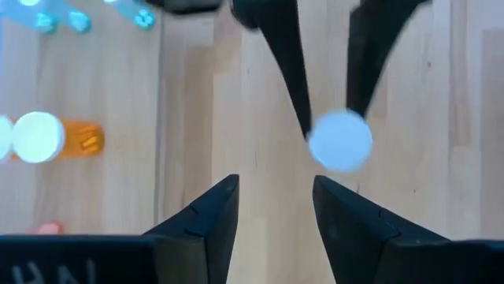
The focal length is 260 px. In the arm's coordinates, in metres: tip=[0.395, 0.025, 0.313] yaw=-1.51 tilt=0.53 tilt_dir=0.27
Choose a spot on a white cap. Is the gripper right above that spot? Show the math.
White cap: pixel (37, 129)
Where the gripper would land: (284, 189)
Gap right in the picture: about -0.218 m
Gap up in the picture: about 0.052 m
Picture right, in the arm's axes = (cos(yaw), sin(yaw)) = (cos(-1.51), sin(-1.51)) = (0.061, -0.998)
Picture up, in the arm's axes = (-sin(yaw), cos(yaw)) = (0.998, 0.061)
Move = gap right * picture right + gap up * picture up = -0.218 * (0.061, -0.998) + 0.052 * (0.998, 0.061) = (0.039, 0.221) m
New position = tip + move = (0.395, 0.025) + (0.039, 0.221) = (0.434, 0.246) m
Distance to move = sqrt(0.039^2 + 0.221^2) = 0.224 m
Lined up (within 0.02 m)? 0.224 >= 0.02, so no
